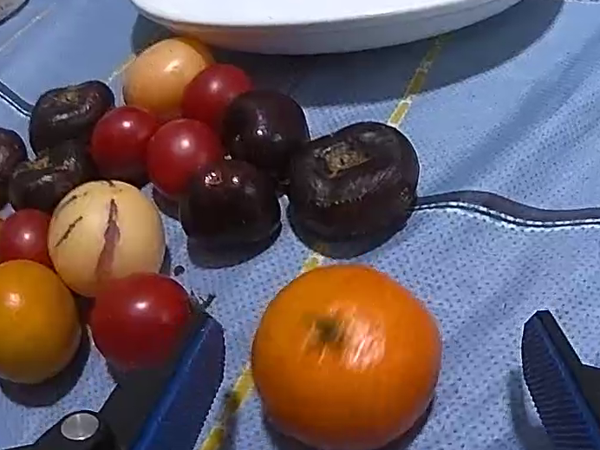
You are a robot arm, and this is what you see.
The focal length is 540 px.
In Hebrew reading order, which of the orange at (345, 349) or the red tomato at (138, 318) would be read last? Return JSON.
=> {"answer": "the red tomato"}
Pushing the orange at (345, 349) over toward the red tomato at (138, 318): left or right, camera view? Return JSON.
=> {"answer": "left"}
